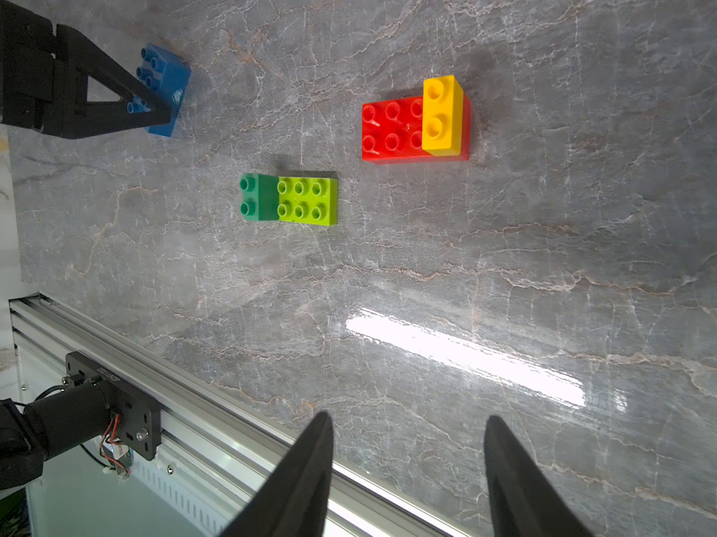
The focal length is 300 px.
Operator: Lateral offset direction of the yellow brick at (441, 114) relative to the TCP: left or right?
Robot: The yellow brick at (441, 114)? right.
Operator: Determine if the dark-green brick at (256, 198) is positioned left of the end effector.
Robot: yes
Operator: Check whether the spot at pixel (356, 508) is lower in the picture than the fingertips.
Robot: Yes.
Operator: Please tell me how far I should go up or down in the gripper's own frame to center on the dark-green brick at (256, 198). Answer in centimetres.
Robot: You'd move 2.8 cm up.
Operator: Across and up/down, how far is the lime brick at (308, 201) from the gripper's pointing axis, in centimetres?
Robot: Go 7.2 cm left and 2.5 cm up.
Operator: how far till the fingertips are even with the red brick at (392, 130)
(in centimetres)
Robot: Roughly 13.1 cm.
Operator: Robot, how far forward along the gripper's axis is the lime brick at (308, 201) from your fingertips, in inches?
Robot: 6.0 in in the pointing direction.
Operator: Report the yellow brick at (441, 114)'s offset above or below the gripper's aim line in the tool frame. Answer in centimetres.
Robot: Shift 8.1 cm up.
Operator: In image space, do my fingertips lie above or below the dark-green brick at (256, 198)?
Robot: In the image, the fingertips are below the dark-green brick at (256, 198).
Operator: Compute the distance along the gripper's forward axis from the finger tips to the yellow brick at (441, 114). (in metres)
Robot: Roughly 0.100 m ahead of the tips.
